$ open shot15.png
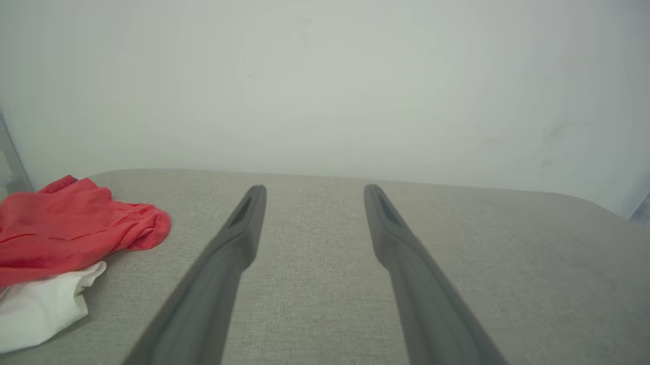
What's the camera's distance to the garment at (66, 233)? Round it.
about 24 centimeters
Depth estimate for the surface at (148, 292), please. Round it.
about 23 centimeters
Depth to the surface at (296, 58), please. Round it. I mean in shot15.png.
about 54 centimeters
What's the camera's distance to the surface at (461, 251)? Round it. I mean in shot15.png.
about 32 centimeters
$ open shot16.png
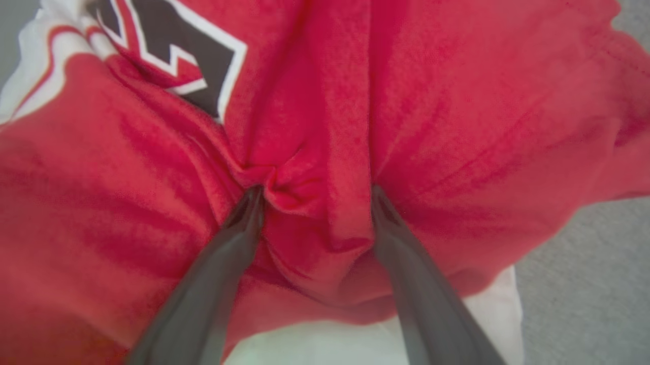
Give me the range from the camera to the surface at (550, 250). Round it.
about 9 centimeters
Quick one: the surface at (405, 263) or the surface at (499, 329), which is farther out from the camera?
the surface at (499, 329)
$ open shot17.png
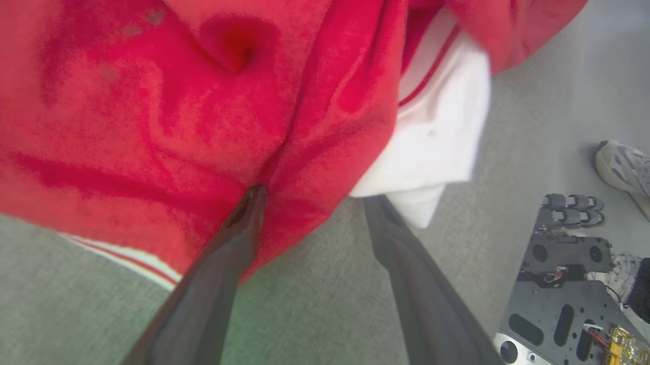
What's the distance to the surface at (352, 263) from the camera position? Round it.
about 11 centimeters
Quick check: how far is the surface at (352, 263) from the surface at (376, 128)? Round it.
about 6 centimeters
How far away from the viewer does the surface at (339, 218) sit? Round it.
about 11 centimeters
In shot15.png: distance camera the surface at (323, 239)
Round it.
about 31 centimeters
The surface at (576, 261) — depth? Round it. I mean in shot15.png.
about 33 centimeters
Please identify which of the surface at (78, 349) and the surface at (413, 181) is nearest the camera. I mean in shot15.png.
the surface at (78, 349)
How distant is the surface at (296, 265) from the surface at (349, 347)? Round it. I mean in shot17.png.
about 4 centimeters
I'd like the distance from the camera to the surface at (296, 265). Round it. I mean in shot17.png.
about 10 centimeters
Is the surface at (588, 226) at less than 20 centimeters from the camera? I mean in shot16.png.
yes
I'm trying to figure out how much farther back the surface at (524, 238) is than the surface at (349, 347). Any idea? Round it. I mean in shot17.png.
about 4 centimeters
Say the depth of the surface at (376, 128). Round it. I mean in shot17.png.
about 8 centimeters
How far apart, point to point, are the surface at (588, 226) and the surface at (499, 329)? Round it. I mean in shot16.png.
about 6 centimeters
